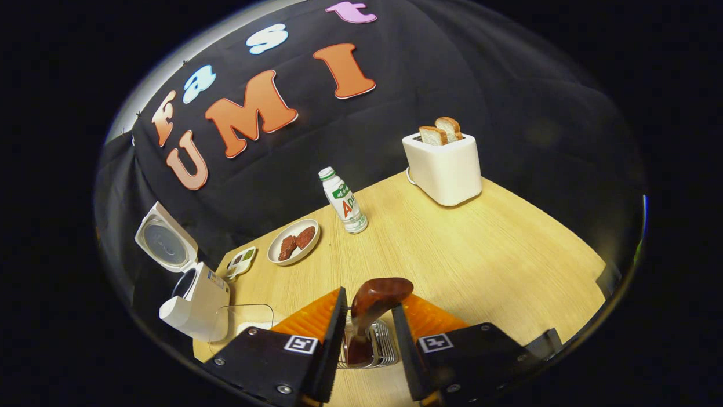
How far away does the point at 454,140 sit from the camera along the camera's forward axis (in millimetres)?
329

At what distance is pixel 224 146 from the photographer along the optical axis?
0.601m

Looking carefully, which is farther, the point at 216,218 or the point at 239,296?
the point at 216,218

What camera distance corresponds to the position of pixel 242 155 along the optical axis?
2.104ft

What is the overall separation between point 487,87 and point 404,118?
442 millimetres

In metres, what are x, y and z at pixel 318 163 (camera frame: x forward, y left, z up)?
(0.716, 0.174, 0.180)

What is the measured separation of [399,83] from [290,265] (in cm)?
80.8

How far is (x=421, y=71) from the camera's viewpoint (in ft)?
1.746

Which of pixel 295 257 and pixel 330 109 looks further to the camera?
pixel 330 109

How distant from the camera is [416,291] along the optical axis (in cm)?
26.5

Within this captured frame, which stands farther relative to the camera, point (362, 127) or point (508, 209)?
point (362, 127)

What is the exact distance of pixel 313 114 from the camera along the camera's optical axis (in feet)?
1.990

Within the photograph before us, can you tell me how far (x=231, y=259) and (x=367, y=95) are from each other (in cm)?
99.8

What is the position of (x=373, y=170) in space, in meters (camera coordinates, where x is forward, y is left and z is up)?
(0.759, -0.050, 0.157)

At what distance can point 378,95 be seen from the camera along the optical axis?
0.591 meters

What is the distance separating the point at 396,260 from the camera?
0.346 metres

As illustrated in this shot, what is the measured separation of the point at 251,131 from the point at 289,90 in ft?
0.777

